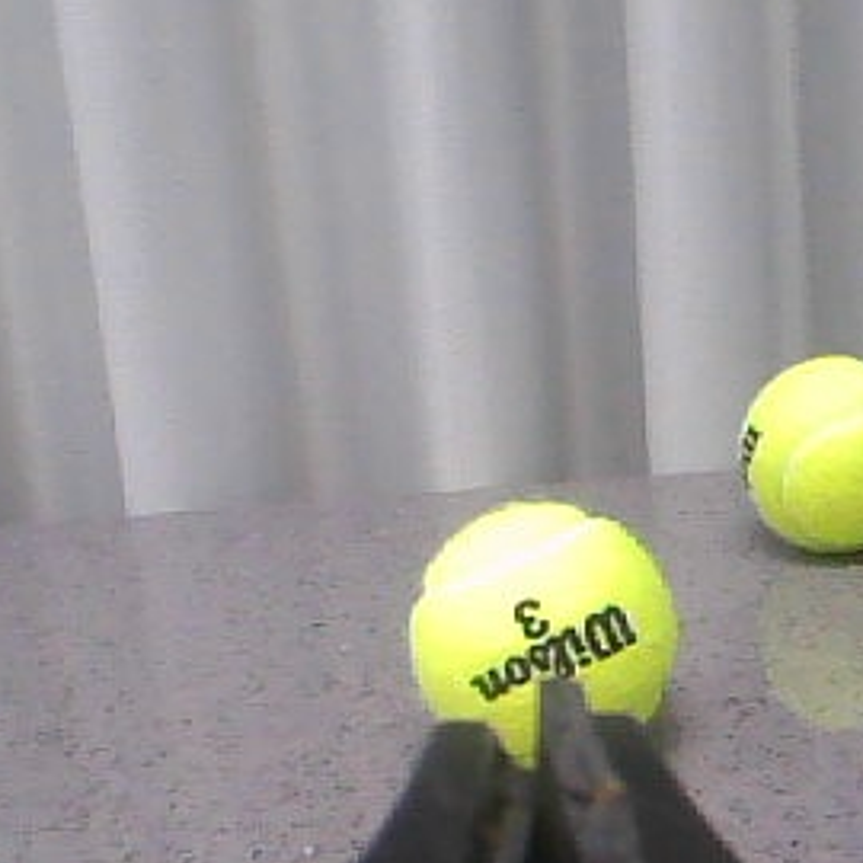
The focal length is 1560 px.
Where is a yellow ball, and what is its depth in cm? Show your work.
Location: (839, 439)
Edge pixels: (837, 356), (837, 551)
Size in the image = 551 - 356 = 195 px
Real size ≈ 6.7 cm
Depth = focal length * real size / size in the image = 1560 * 6.7 / 195 = 53.6 cm
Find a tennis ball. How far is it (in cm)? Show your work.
Location: (541, 589)
Edge pixels: (417, 673), (661, 578)
Size in the image = sqrt((661 - 417)^2 + (673 - 578)^2) = 262 px
Real size ≈ 6.5 cm
Depth = focal length * real size / size in the image = 1560 * 6.5 / 262 = 38.7 cm
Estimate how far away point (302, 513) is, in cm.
66.3
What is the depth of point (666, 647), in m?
0.389
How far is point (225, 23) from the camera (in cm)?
64.6
